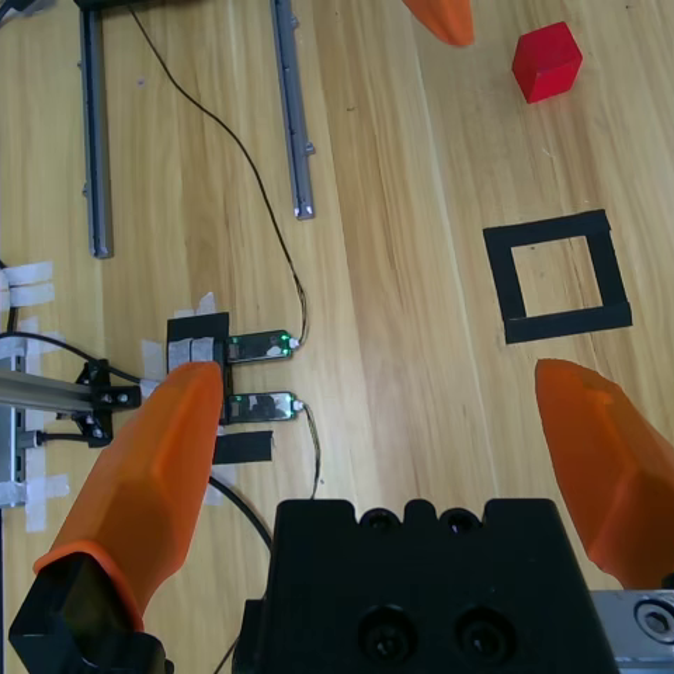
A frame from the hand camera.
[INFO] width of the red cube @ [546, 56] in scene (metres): 0.053
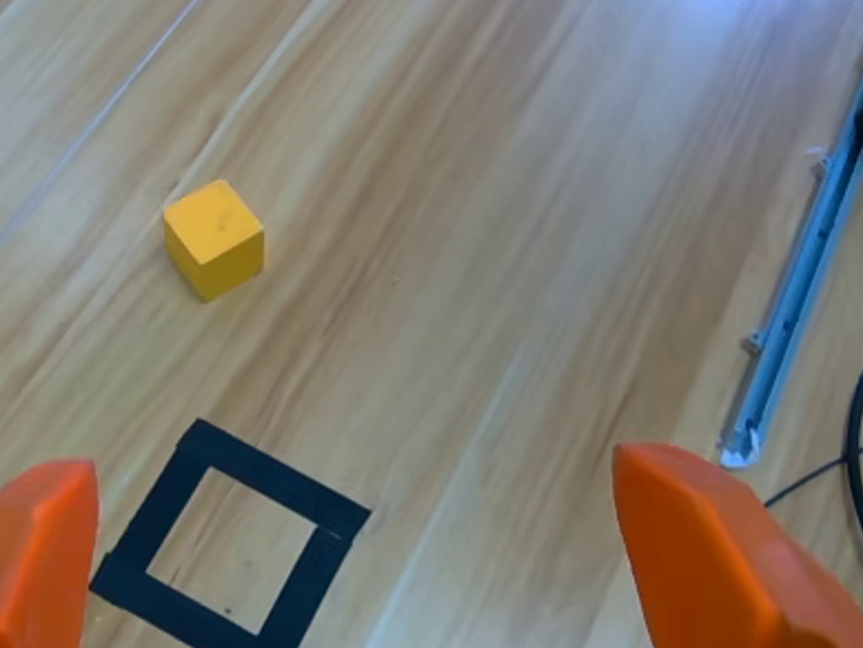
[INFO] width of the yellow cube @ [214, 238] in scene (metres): 0.048
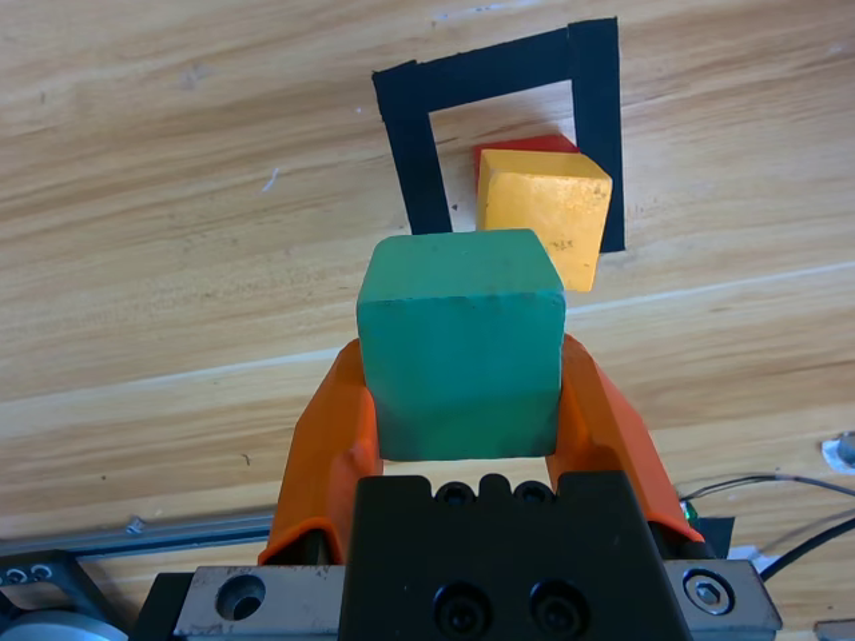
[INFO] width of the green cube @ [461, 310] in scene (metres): 0.039
